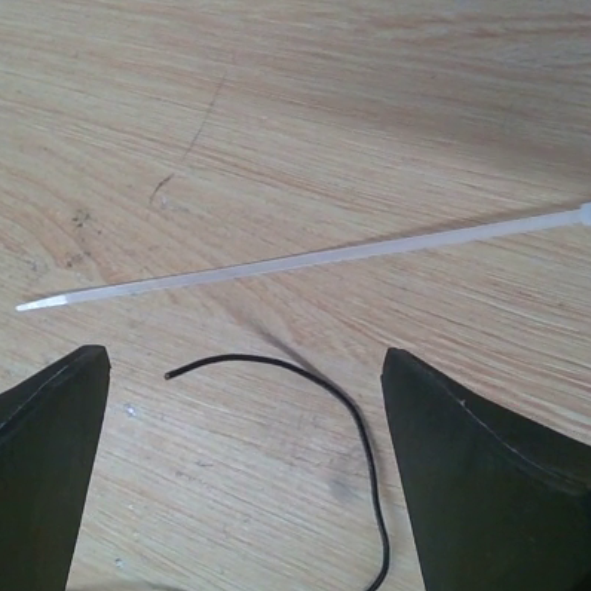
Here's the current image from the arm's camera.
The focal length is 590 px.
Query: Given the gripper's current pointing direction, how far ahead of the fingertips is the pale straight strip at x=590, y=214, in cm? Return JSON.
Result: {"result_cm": 6.4}
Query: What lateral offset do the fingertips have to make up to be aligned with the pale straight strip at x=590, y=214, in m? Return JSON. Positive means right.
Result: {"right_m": 0.117}
